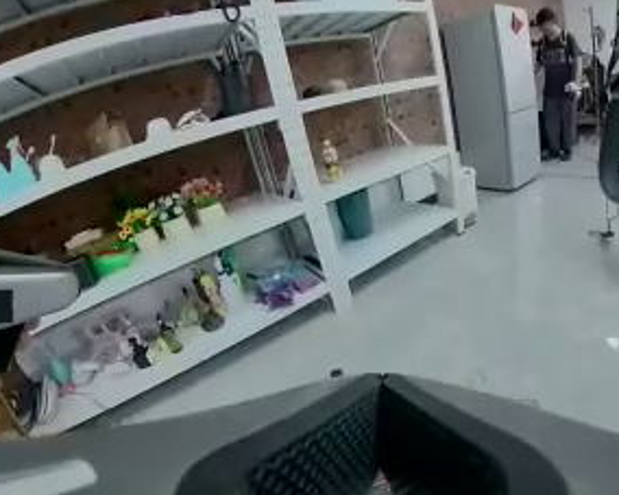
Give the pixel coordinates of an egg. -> No egg in view.
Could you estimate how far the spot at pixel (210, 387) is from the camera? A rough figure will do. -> About 1.4 m.
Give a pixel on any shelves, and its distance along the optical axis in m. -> (266, 25), 1.2 m
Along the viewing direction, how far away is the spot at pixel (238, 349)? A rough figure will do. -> About 1.6 m.
